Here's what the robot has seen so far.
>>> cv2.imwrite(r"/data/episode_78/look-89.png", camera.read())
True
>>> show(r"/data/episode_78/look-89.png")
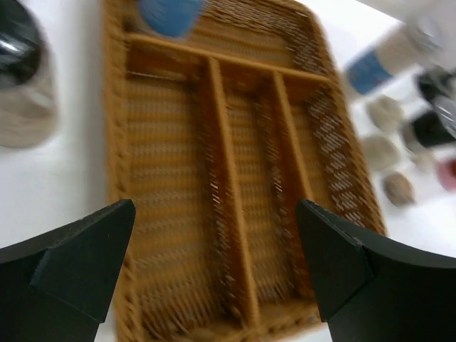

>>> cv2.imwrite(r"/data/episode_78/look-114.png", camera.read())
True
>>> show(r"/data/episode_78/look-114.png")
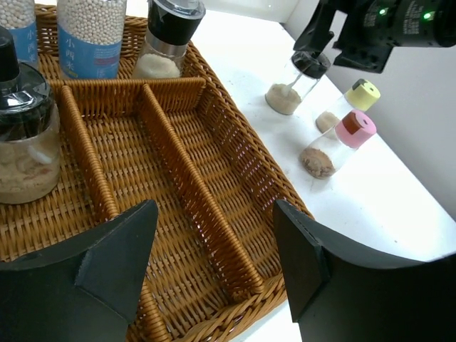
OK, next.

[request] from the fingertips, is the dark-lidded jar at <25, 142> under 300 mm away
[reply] Yes.
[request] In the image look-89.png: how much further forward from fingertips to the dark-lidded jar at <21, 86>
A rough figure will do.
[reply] Around 67 mm.
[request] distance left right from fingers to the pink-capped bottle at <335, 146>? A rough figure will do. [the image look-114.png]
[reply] Right by 172 mm.
